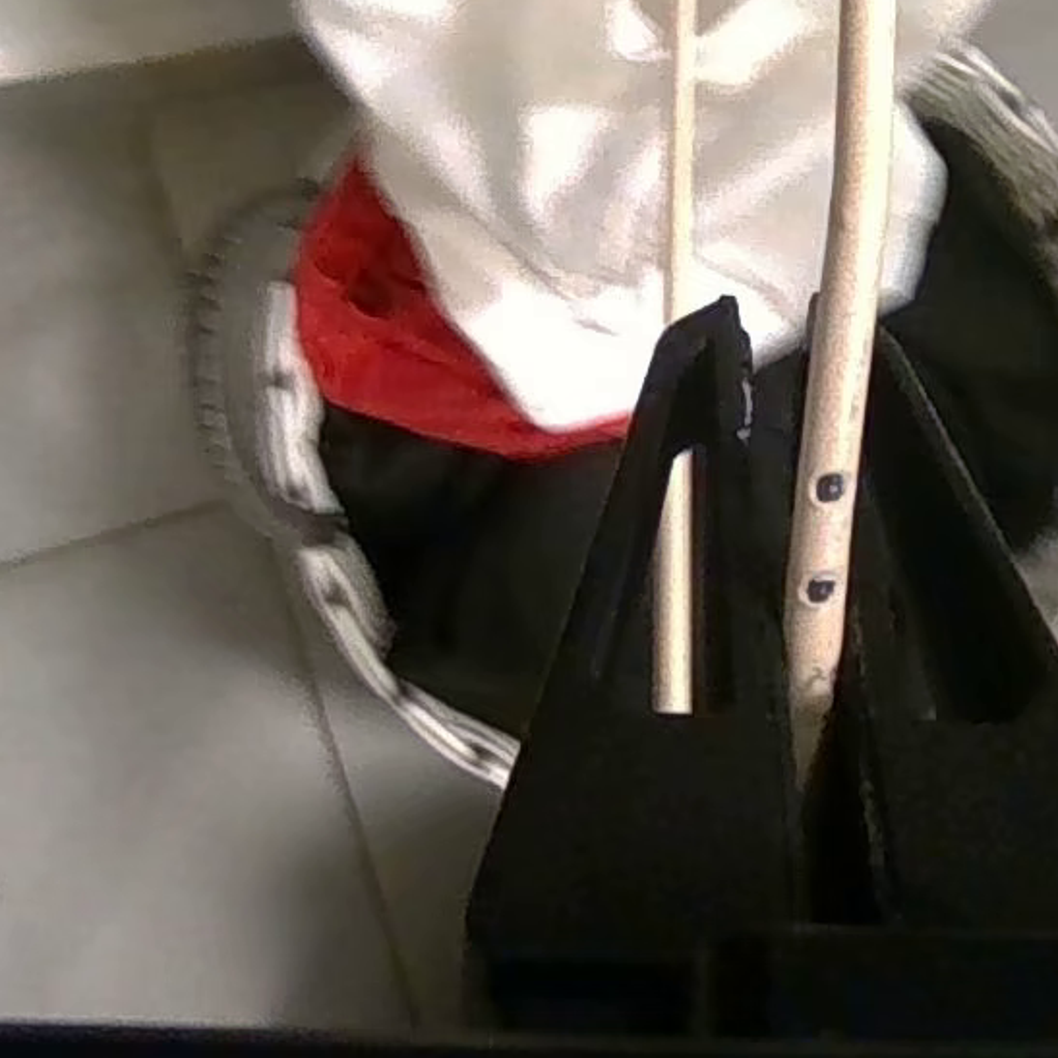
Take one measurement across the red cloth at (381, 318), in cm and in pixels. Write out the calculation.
Real span ~ 11.6 cm
Endpoints: (301, 242), (528, 459)
Span in pixels = sqrt((528 - 301)**2 + (459 - 242)**2) = 314 px
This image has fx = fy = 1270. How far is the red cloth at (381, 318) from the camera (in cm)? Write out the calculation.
Distance = focal length * real span / span in pixels = 1270 * 11.6 / 314 = 46.9 cm
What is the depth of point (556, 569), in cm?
47.8
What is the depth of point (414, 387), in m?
0.479
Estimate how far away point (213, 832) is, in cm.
73.3
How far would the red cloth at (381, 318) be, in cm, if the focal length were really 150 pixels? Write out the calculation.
Distance = focal length * real span / span in pixels = 150 * 11.6 / 314 = 5.5 cm
